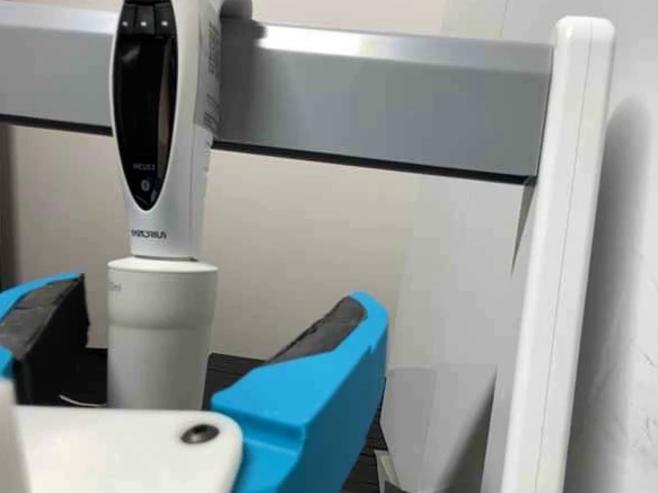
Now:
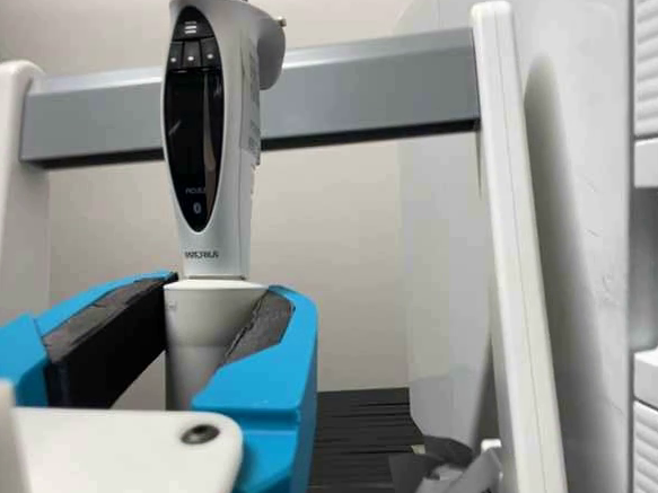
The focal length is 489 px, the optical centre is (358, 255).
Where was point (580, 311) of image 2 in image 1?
[605, 442]
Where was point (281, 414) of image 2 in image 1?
on the gripper
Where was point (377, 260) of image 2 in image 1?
[378, 234]
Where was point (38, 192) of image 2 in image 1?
out of view
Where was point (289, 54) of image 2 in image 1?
[301, 36]
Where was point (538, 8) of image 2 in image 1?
[646, 35]
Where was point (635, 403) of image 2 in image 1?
out of view
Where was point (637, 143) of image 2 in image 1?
out of view
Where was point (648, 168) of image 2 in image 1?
out of view
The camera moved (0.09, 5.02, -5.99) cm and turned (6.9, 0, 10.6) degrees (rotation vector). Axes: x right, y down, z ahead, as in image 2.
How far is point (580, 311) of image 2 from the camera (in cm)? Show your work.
Same point in image 1: (605, 442)
Lens distortion: small
With the camera's turn undone = (605, 442) rotated by (-6.9, 0, -10.6) degrees = (655, 460)
Shift in y = 460 - 311 = 149 px
Pixels from centre = 460 - 255 = 205 px
Depth = (focal length · move down - pixels from centre · move ahead) / shift = (489 · 5.02 - 205 · (-5.99)) / 149 = (2454.78 - (-1227.95)) / 149 = 3682.73 / 149 = 24.7 cm
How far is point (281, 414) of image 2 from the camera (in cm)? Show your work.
Same point in image 1: it moves with the camera, so can't triangulate
Estimated depth ≈ 7.3 cm
